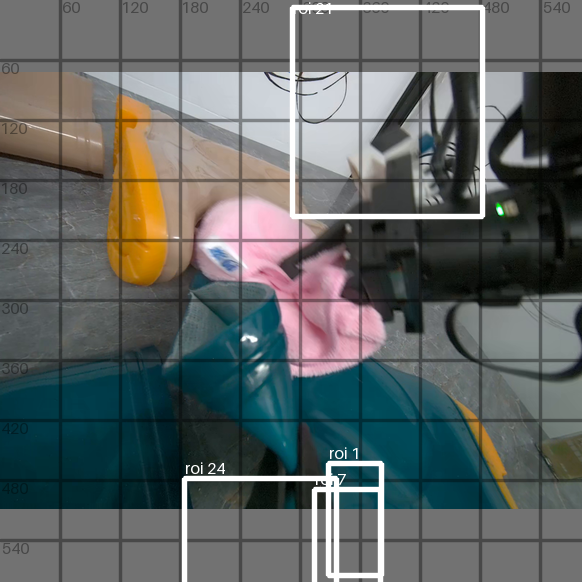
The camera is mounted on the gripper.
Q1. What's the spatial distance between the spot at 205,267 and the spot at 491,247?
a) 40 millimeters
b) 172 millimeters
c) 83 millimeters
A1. b) 172 millimeters

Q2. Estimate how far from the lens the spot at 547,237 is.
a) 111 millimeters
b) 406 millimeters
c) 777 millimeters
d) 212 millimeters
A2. a) 111 millimeters

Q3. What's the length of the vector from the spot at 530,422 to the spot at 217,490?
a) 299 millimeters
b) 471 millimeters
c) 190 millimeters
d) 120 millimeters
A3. b) 471 millimeters

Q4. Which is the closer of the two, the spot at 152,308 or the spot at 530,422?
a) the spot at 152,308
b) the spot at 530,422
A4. a) the spot at 152,308

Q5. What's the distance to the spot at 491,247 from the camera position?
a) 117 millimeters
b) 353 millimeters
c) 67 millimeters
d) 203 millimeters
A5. a) 117 millimeters

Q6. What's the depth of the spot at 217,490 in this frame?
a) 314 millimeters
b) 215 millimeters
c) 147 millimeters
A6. c) 147 millimeters

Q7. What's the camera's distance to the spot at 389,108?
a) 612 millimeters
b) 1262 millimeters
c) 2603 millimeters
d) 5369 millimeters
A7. a) 612 millimeters

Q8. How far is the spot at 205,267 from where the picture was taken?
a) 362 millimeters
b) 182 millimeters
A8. b) 182 millimeters

